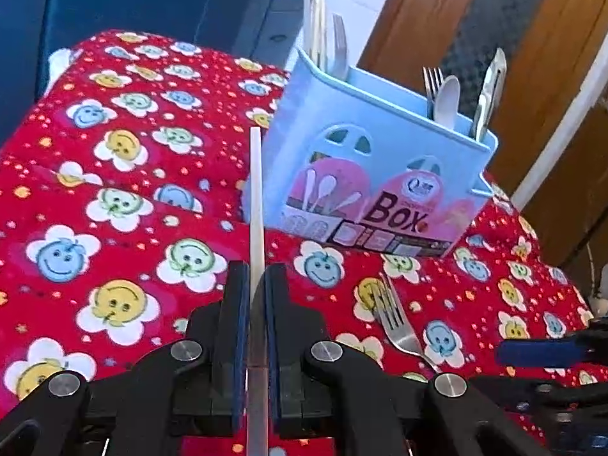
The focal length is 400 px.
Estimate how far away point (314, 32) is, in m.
0.251
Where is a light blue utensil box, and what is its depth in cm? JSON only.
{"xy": [359, 169], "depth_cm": 24.4}
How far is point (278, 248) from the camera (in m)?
0.252
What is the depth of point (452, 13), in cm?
129.7
